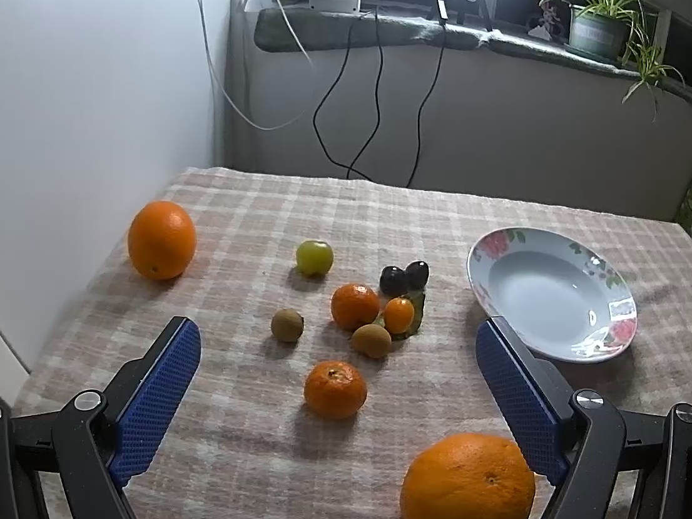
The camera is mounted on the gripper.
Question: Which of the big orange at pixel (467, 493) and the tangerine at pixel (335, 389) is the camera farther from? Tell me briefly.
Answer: The tangerine, by depth.

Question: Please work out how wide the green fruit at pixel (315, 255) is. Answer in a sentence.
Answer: I'd estimate 3.4 centimeters.

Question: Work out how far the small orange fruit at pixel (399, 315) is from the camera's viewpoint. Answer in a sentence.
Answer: The depth is 28.7 centimeters.

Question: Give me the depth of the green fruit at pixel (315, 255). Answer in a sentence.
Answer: I'd say 33.7 centimeters.

